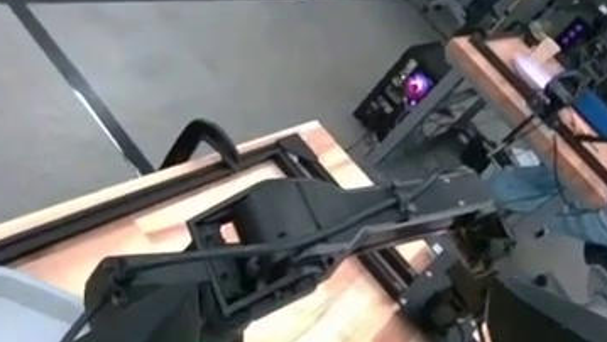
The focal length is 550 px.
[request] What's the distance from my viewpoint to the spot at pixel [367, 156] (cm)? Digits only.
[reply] 293.0
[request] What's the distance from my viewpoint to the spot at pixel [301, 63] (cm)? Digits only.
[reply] 333.0
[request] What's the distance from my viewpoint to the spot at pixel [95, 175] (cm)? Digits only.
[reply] 182.5
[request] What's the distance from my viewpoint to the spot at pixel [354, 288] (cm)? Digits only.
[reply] 82.5
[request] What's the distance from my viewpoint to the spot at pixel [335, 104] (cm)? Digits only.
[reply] 323.8
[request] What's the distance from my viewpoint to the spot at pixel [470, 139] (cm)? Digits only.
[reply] 328.9
